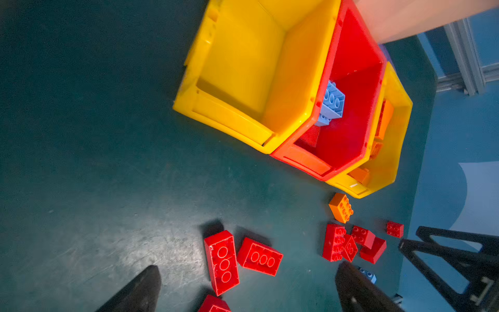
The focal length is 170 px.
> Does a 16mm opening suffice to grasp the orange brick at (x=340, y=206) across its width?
no
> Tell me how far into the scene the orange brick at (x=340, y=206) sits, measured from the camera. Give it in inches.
about 13.0in
